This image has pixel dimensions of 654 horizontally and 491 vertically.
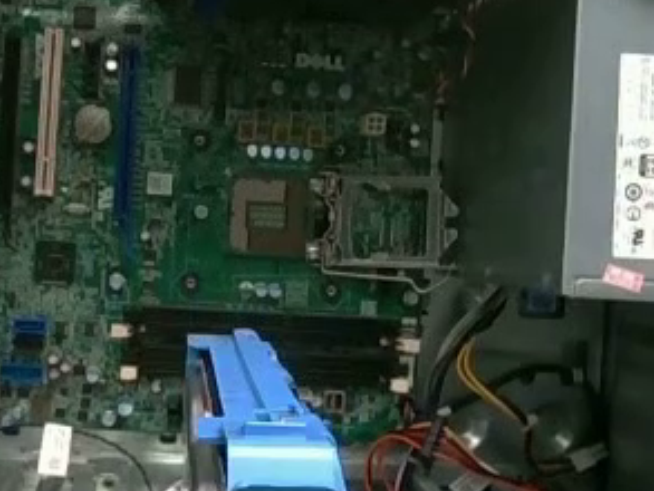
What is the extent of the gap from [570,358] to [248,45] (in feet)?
0.805

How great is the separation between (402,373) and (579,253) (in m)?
0.143

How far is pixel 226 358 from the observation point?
229 mm

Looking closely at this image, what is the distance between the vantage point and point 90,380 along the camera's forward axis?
0.444 m

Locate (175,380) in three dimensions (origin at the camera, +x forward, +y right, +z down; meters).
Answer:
(0.457, -0.080, 0.071)

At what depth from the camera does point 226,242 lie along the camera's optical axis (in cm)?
46.1

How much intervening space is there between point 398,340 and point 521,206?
11.3cm

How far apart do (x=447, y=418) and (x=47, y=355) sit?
20.5 centimetres

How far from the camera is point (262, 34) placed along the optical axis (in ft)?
1.516

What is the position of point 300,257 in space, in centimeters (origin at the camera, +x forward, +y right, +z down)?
(46.9, -1.5, 0.6)

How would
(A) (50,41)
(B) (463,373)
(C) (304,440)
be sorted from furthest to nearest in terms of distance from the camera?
(B) (463,373) > (A) (50,41) > (C) (304,440)

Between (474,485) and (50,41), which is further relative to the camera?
(474,485)

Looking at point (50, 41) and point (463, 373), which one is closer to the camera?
point (50, 41)

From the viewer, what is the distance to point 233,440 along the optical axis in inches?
5.84

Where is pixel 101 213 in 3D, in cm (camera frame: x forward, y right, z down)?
(44.8, -11.7, -1.7)

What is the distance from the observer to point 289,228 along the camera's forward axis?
0.466 metres

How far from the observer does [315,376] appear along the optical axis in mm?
469

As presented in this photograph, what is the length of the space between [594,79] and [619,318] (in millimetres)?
194

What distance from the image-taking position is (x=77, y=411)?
44.9 cm

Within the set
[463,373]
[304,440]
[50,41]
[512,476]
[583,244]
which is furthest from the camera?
[512,476]

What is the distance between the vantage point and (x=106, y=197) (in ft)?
1.471

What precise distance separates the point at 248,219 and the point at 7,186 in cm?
12.6

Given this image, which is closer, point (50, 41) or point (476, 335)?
point (50, 41)
